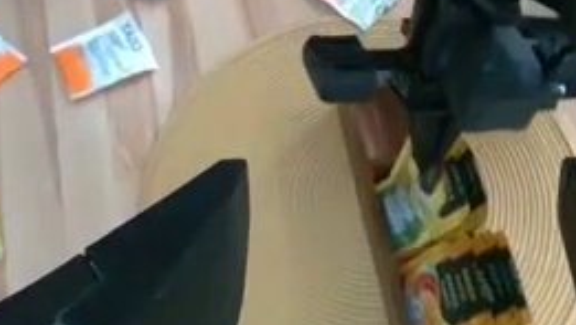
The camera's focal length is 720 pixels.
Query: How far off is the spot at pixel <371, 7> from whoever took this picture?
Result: 68.1 cm
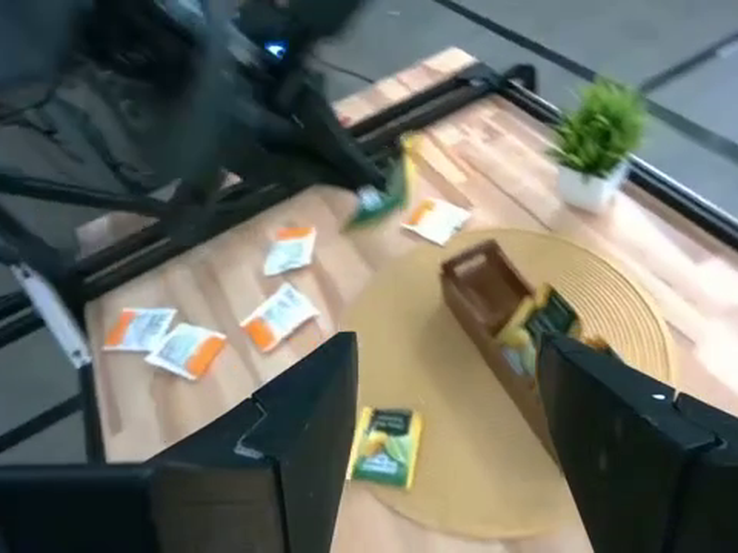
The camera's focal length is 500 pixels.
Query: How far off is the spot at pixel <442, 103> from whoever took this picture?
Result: 82.3 cm
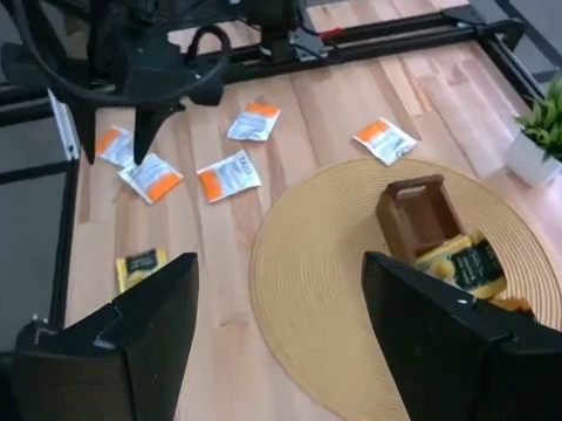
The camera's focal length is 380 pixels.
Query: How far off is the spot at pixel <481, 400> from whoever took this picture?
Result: 6.6 cm
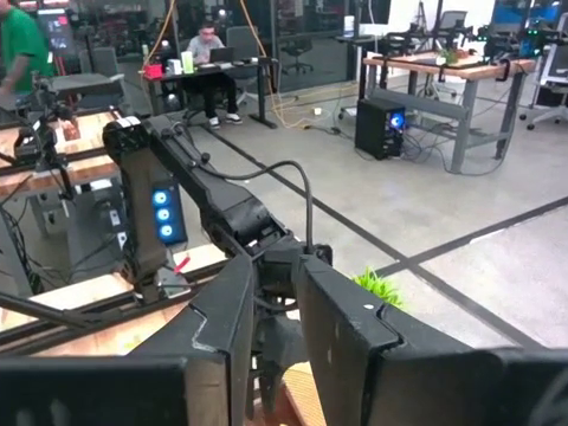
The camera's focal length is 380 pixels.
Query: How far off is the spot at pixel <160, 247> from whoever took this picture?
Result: 72.8 cm
